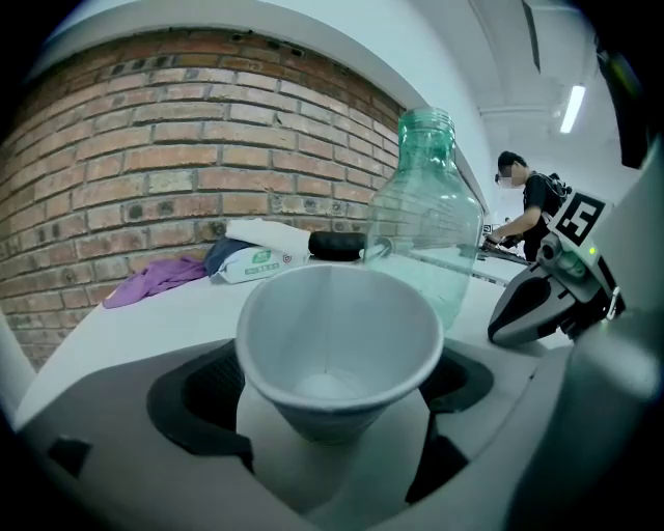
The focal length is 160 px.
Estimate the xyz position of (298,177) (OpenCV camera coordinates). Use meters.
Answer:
(-0.084, -0.233, 0.386)

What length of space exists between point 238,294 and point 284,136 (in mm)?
396

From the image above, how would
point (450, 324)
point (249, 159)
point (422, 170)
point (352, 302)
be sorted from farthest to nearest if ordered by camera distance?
point (249, 159), point (450, 324), point (422, 170), point (352, 302)

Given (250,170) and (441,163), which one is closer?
(441,163)

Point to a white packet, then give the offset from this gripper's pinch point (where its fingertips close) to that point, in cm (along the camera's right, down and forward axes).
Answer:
(258,264), offset (-13.5, -5.2, 15.8)

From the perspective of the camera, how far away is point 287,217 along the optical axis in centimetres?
39.9

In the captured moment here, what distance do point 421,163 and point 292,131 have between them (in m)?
0.384

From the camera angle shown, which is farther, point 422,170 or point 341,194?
point 341,194

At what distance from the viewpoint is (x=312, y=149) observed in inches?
15.11

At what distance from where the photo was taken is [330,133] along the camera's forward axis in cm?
39.5

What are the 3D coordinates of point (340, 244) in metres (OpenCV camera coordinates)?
(0.028, -0.051, 0.388)

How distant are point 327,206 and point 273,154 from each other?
0.209 meters

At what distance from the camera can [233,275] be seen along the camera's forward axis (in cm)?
24.5

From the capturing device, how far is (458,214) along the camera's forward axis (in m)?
0.105

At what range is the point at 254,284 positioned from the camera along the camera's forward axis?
9.94 inches

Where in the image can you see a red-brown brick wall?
[157, 126]

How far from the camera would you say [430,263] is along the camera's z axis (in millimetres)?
120

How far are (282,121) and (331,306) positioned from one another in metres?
0.471

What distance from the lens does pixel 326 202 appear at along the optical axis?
17.75 inches
